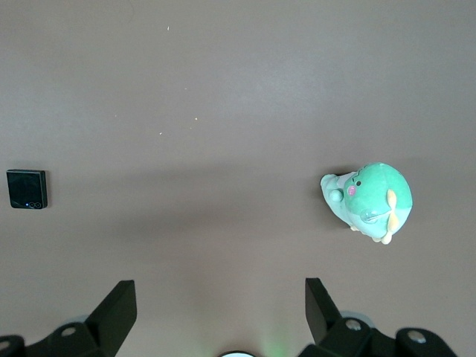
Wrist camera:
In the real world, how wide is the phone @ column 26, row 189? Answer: approx. 7.6 cm
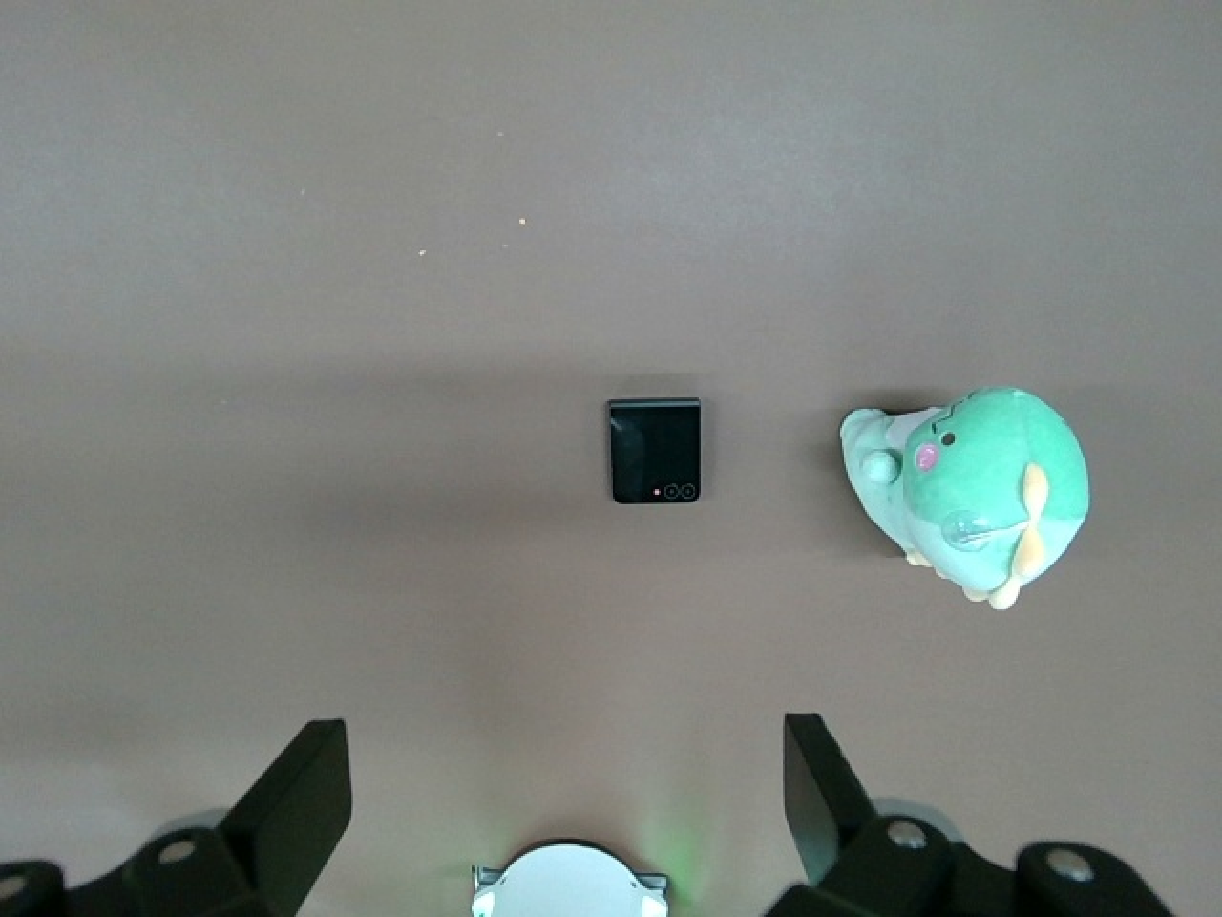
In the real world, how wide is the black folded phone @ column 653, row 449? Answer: approx. 7.0 cm
